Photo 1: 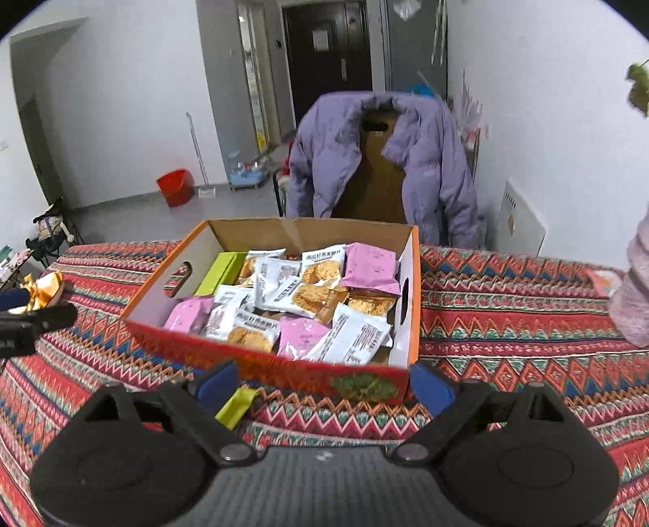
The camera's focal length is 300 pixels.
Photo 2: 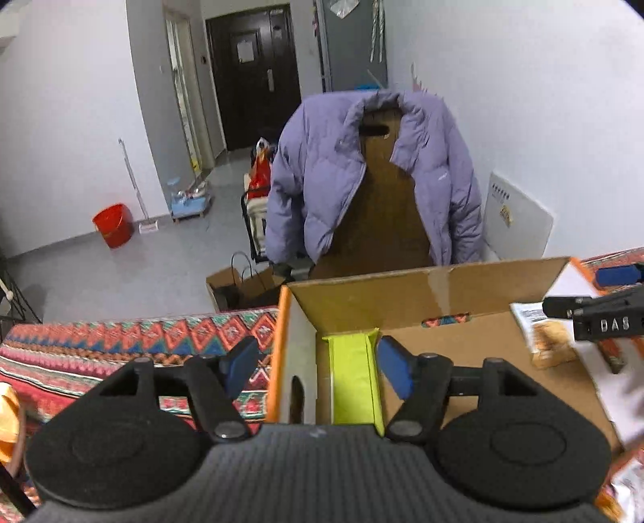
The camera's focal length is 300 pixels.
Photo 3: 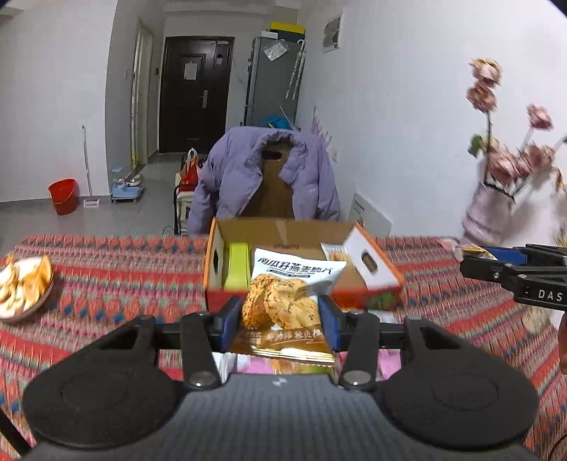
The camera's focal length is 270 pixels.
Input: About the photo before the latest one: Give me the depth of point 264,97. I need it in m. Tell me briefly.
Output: Close to 3.7 metres.
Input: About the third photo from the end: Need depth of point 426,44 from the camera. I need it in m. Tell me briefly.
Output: I'd estimate 1.8 metres.
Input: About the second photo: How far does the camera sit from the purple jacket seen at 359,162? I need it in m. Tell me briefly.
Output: Roughly 0.8 metres from the viewpoint.
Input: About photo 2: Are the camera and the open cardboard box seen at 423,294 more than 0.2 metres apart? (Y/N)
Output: Y
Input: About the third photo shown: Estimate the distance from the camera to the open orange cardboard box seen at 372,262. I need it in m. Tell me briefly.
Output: About 0.5 metres.
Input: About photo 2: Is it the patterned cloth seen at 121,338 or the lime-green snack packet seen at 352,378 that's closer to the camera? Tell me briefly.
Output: The lime-green snack packet is closer to the camera.
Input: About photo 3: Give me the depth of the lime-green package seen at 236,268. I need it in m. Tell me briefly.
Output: Maybe 0.5 metres.
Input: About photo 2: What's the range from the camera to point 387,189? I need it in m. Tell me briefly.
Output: Roughly 0.9 metres.
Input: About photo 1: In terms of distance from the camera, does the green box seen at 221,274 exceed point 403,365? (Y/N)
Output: Y
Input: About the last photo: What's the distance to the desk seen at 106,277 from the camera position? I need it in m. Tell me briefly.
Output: It's roughly 0.4 metres from the lens.
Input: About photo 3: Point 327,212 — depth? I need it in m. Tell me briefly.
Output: Maybe 1.3 metres.
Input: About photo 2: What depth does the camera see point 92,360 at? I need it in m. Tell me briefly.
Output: It's roughly 0.3 metres from the lens.
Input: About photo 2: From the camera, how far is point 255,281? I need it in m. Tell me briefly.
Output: 1.1 metres.
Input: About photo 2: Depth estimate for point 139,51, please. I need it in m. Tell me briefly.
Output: Looks like 1.6 metres.
